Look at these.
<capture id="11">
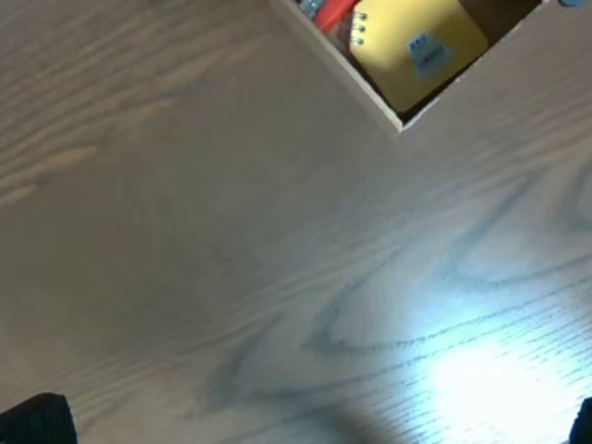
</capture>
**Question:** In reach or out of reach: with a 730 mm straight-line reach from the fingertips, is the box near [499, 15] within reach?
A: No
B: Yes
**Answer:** B

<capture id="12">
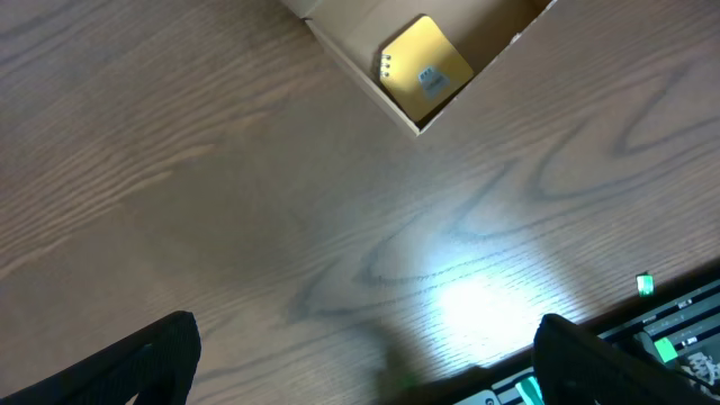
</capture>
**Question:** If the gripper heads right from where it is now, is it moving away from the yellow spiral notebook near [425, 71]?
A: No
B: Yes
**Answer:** A

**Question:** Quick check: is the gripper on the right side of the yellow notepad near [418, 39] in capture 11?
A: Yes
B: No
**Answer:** B

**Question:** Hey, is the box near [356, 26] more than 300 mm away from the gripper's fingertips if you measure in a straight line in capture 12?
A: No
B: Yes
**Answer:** B

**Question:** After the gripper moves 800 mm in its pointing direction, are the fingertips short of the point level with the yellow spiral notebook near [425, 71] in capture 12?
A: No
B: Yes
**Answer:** A

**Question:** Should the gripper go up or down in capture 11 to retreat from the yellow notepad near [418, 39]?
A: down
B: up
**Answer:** A

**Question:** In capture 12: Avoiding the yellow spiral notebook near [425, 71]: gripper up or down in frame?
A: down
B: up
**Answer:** A

